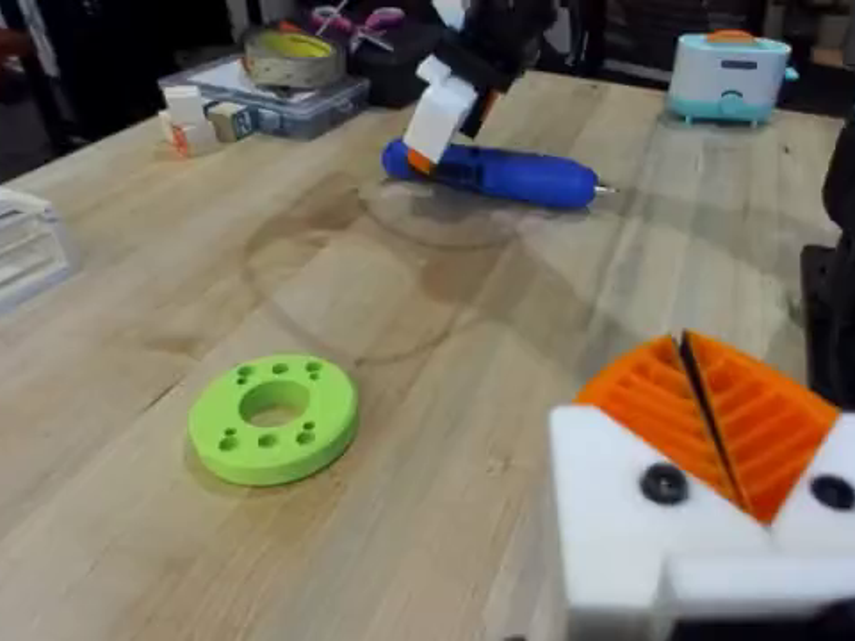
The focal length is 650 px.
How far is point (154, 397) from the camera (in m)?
0.386
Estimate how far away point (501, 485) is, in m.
0.351
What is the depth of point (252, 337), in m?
0.435
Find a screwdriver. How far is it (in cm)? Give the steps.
Position in the image: (547, 180)
Endpoints: (381, 159), (611, 189)
Apparent size = sqrt((611 - 381)^2 + (189 - 159)^2) = 232 px
Actual size: about 22.1 cm
Depth = focal length * actual size / apparent size = 650 * 22.1 / 232 = 61.9 cm
